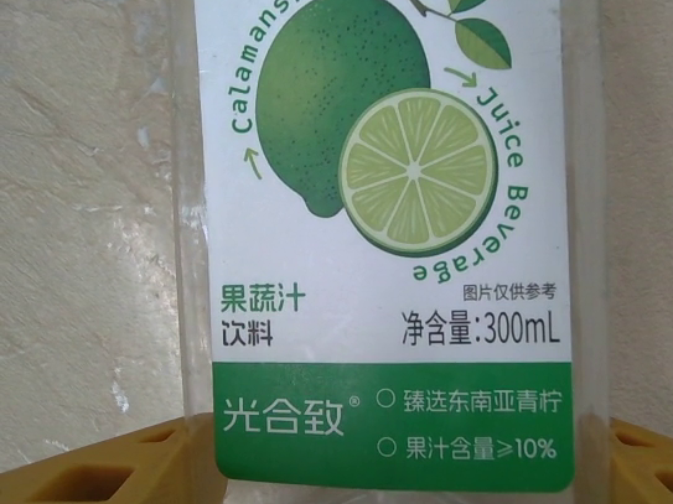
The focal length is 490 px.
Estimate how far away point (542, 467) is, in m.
0.07
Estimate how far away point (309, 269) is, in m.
0.07
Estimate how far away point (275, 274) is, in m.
0.07
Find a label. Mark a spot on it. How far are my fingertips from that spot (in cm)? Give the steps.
Where the fingertips would meet: at (397, 439), depth ≈ 9.4 cm
Label: at (381, 105), depth ≈ 7.1 cm
Forward = object depth − fingertip depth = 7.1 − 9.4 = -2.3 cm
Right of the fingertips ≈ -0.3 cm
Down from the fingertips ≈ -5.7 cm
Distance = √(forward² + right² + down²) = √((-2.3)² + (-0.3)² + (-5.7)²) = 6.2 cm
